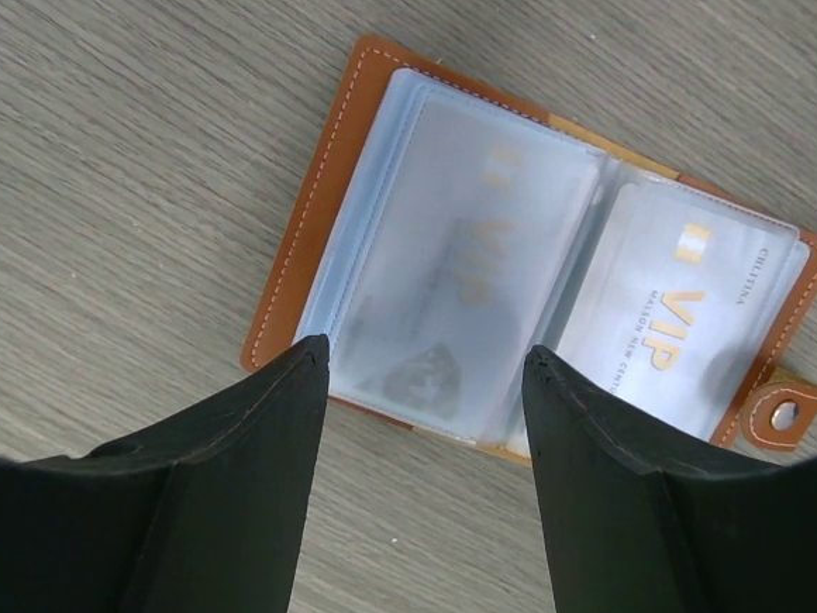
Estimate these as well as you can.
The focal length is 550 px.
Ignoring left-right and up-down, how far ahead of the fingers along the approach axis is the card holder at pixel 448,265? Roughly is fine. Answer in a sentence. In the gripper's forward direction, the gap from the tips to the card holder at pixel 448,265 measures 3 centimeters.
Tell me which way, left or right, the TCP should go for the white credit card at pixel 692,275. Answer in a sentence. Measured against the claw, the white credit card at pixel 692,275 lies right.
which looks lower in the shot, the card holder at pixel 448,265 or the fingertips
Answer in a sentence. In the shot, the fingertips appear lower than the card holder at pixel 448,265.
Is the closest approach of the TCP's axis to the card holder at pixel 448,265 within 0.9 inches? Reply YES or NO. YES.
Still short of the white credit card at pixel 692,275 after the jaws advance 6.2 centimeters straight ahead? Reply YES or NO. NO.
